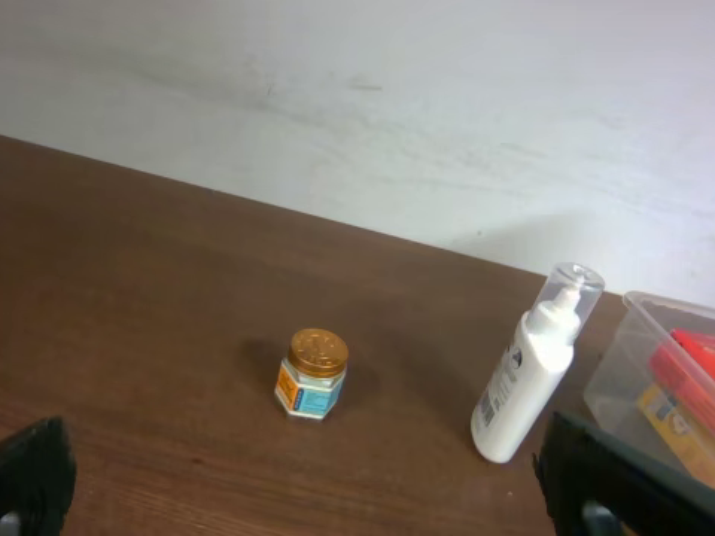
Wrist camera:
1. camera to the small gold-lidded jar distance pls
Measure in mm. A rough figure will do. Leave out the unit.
311
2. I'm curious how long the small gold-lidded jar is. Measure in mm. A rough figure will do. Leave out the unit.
59
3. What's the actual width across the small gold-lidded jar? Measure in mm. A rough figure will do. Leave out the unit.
40
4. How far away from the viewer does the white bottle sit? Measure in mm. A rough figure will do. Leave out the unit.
290
